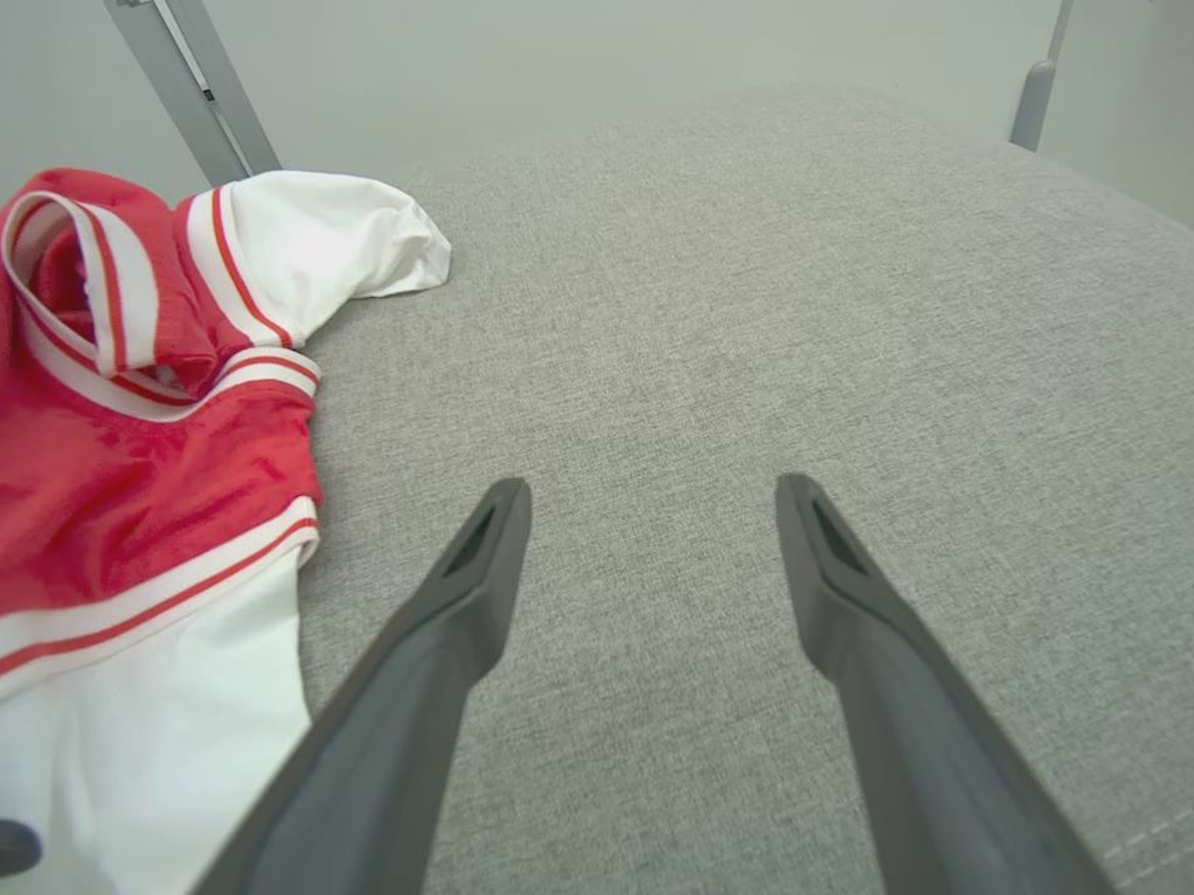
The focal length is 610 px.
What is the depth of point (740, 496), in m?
0.179
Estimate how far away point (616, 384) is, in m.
0.212
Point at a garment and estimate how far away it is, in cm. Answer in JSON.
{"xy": [74, 542], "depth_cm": 16.4}
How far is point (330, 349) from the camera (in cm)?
23.9
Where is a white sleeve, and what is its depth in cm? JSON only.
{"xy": [338, 238], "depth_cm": 25.4}
